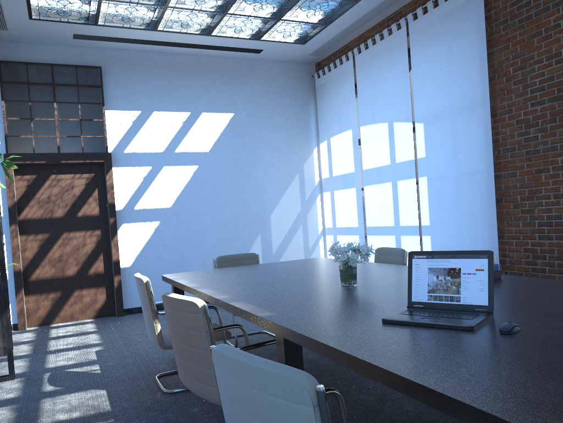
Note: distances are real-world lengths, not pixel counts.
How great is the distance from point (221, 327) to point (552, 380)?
207cm

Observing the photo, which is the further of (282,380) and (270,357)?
(270,357)

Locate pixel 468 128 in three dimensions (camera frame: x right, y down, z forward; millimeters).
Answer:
(2119, -1163, 5514)

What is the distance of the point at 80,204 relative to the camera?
23.5 feet

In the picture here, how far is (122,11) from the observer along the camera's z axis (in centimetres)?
612

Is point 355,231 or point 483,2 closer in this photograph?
point 483,2

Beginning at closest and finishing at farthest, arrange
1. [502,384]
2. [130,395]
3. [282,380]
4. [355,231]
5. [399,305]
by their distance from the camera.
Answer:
[282,380] < [502,384] < [399,305] < [130,395] < [355,231]

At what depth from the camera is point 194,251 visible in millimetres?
7807

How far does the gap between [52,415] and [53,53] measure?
214 inches

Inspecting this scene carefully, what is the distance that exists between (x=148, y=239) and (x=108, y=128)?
1772mm

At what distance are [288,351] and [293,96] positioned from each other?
680 centimetres

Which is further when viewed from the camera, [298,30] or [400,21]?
[298,30]

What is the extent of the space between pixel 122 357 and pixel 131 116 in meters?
3.96

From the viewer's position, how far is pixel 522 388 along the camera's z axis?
49.7 inches

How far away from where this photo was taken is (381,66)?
6.87 meters

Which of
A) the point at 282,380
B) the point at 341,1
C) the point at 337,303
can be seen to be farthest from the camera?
the point at 341,1

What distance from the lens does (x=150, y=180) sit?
7.53 metres

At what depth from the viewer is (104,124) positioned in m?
7.19

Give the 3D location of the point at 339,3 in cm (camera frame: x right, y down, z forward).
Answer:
(75, -295, 633)

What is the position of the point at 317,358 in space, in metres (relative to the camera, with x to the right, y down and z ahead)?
(0.33, 1.16, 4.42)

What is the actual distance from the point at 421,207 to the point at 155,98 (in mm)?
4345

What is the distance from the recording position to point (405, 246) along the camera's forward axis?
669cm

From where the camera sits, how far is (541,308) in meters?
2.17
